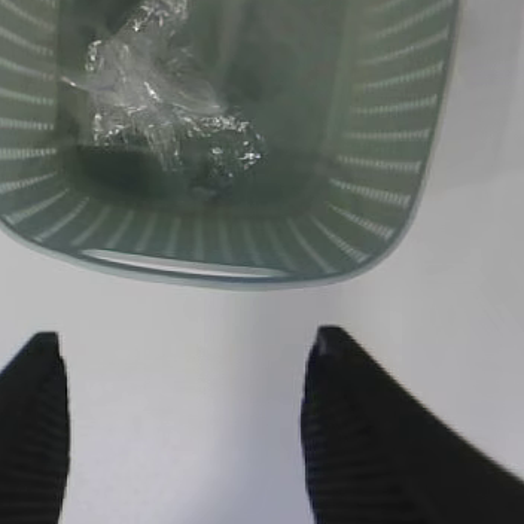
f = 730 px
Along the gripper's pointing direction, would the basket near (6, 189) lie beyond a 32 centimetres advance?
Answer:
no
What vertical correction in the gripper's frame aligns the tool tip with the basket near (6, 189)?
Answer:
down 2.8 centimetres
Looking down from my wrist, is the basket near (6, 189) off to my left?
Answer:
yes
